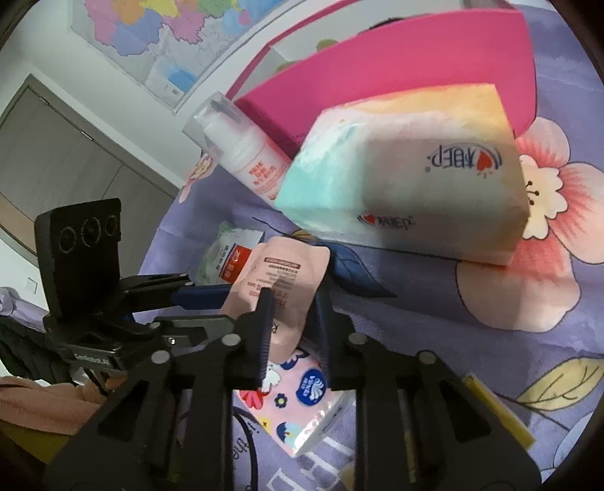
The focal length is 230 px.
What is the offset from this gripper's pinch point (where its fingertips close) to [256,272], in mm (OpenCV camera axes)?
(-24, -14, 13)

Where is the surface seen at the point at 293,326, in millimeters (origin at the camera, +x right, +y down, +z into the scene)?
(0, 46, 113)

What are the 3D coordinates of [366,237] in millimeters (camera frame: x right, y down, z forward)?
(39, 0, 119)

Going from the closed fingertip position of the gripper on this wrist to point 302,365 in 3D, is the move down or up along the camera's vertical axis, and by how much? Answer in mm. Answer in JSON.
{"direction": "down", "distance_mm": 26}

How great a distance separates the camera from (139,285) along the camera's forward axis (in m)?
0.17

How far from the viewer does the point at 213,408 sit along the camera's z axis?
0.155 ft

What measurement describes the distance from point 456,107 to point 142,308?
25.5 centimetres

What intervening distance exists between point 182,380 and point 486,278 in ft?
0.42

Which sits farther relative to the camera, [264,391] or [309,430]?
[264,391]

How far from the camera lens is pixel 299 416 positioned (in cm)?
8.5

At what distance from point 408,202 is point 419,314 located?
0.06 metres

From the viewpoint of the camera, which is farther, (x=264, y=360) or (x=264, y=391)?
(x=264, y=391)

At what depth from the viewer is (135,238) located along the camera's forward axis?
1201 millimetres

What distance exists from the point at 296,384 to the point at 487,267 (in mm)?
107

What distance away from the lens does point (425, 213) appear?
0.08 metres

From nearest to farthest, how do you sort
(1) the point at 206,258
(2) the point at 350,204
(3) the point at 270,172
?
(2) the point at 350,204 → (3) the point at 270,172 → (1) the point at 206,258

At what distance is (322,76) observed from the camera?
0.409 feet

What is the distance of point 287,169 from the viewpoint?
19.0cm

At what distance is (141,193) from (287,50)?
1349 millimetres

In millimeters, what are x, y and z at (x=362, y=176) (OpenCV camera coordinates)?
(30, -26, 96)

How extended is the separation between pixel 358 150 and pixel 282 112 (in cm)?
10.3

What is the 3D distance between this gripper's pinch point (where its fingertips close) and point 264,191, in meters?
0.10

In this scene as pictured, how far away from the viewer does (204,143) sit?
0.17 metres

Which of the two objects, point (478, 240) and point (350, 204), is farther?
point (350, 204)

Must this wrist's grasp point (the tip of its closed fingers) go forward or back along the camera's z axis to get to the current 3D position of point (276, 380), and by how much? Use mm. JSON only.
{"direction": "back", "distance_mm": 26}

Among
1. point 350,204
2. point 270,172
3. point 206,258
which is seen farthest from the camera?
point 206,258

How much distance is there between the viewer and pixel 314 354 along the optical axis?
4.07 inches
